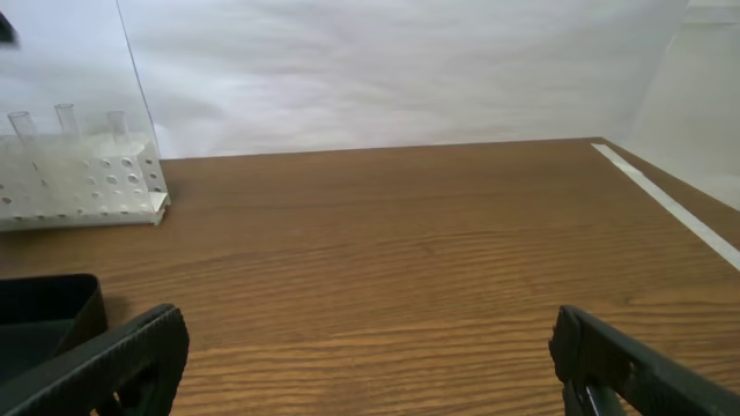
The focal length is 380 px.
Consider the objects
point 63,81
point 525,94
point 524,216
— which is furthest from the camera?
point 525,94

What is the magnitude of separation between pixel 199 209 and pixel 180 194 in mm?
55

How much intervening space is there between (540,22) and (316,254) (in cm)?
49.7

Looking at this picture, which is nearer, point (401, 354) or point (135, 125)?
point (401, 354)

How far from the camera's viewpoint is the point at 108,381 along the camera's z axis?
0.225 ft

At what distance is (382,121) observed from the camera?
627 mm

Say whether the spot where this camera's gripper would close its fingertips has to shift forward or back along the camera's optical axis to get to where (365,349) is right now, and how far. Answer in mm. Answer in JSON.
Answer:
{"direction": "forward", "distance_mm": 203}

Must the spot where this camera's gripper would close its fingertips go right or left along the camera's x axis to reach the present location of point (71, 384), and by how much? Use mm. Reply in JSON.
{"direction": "left", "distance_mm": 51}

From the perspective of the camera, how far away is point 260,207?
1.574 feet

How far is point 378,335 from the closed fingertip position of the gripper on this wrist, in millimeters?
227

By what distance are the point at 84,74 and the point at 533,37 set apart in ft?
2.16

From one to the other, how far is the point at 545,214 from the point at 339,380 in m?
0.34

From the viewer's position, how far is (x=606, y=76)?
64.6cm

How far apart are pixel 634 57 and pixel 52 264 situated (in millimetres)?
870

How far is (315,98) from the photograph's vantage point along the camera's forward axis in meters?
0.59

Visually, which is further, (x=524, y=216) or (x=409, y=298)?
(x=524, y=216)

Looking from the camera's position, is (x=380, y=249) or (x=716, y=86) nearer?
(x=380, y=249)

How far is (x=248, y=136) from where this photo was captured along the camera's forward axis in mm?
603

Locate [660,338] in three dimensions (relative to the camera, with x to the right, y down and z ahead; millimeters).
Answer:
(245, 106, 315)

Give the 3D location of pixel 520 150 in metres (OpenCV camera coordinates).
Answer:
(0.262, -0.106, 0.655)

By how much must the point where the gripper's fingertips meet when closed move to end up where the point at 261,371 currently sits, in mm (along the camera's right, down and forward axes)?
(-82, 91, 184)

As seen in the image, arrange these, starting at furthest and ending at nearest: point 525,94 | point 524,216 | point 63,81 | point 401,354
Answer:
point 525,94 > point 63,81 > point 524,216 > point 401,354

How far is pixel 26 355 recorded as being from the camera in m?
0.29

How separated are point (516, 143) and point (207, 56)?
52.5 centimetres

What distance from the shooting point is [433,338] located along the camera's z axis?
31.2 cm

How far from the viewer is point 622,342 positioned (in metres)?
0.07

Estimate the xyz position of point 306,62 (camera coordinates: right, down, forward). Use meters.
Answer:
(-0.094, -0.220, 0.556)
